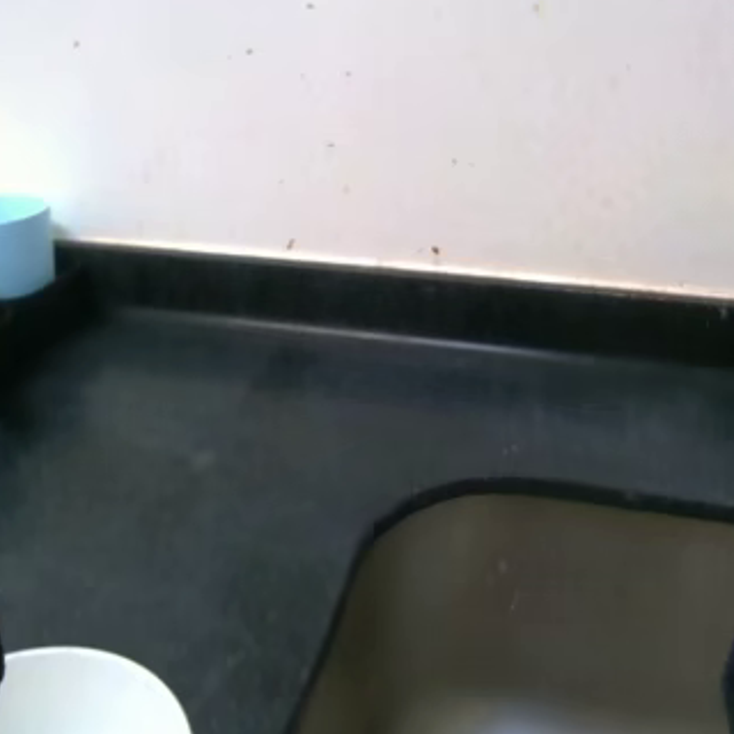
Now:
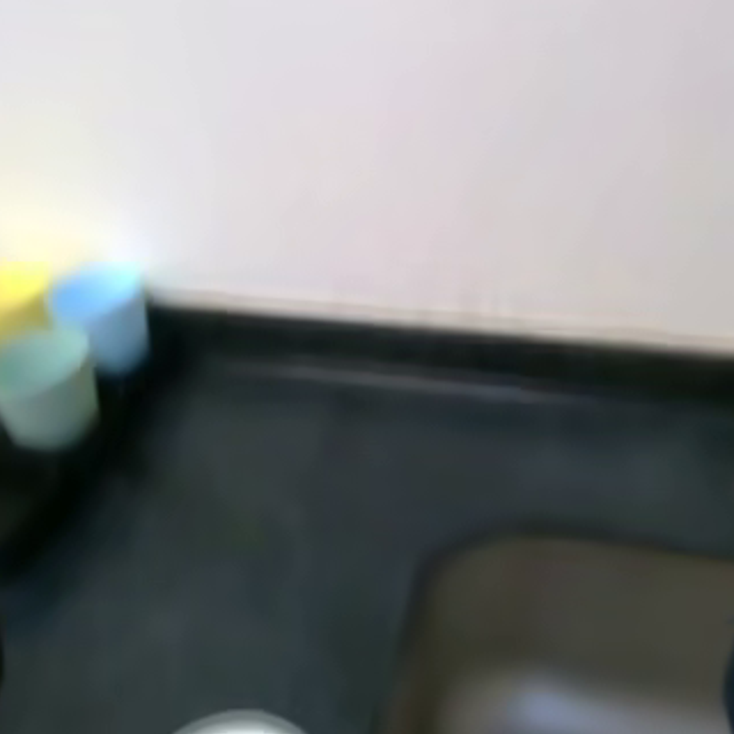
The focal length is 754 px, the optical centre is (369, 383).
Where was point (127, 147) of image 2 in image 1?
[46, 48]
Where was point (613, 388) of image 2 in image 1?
[607, 349]
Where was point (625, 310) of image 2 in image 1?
[621, 256]
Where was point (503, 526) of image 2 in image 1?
[478, 480]
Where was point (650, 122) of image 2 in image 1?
[656, 13]
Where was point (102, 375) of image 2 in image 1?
out of view
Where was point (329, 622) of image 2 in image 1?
[240, 582]
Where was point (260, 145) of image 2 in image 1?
[201, 45]
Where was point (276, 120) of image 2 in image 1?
[221, 12]
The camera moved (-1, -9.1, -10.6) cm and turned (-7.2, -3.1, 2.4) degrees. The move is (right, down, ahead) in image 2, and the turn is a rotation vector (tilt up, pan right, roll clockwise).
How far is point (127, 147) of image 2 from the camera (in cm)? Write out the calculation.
In image 1: (46, 48)
Lens distortion: small
Without the rotation = (46, 48) rotated by (7.2, 3.1, -2.4) degrees = (58, -49)
Parallax in y = -49 - 147 = -196 px
Pixels from centre = -49 - 383 = -432 px
Depth = (focal length * move down - pixels from centre * move ahead) / parallax = (754 * (-9.1) - (-432) * (-10.6)) / (-196) = (-6861.4 - 4579.2) / (-196) = -11440.6 / (-196) = 58.4 cm
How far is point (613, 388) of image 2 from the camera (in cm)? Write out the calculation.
In image 1: (607, 349)
Lens distortion: small
Without the rotation = (607, 349) rotated by (7.2, 3.1, -2.4) degrees = (653, 240)
Parallax in y = 240 - 388 = -148 px
Pixels from centre = 240 - 383 = -143 px
Depth = (focal length * move down - pixels from centre * move ahead) / parallax = (754 * (-9.1) - (-143) * (-10.6)) / (-148) = (-6861.4 - 1515.8) / (-148) = -8377.2 / (-148) = 56.6 cm
